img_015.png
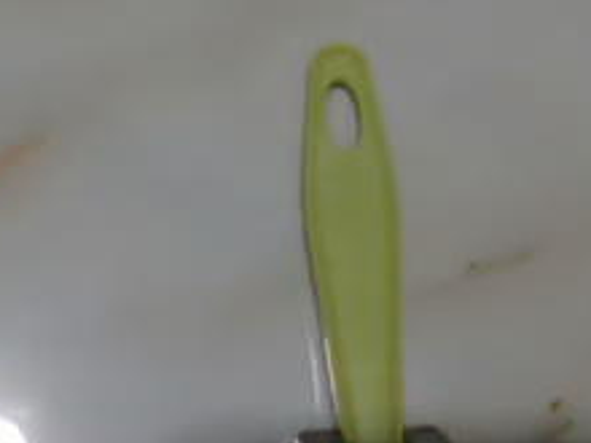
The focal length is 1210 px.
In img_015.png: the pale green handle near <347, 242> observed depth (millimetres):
218
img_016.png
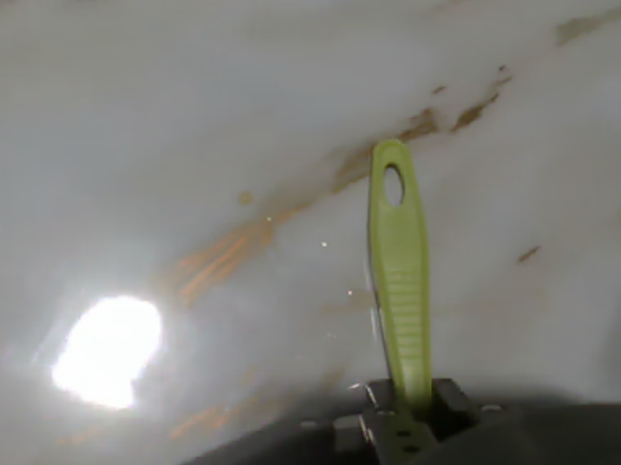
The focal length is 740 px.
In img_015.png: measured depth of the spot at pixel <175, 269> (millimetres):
221
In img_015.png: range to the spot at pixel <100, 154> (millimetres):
223
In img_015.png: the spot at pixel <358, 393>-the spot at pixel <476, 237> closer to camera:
spot at pixel <358, 393>
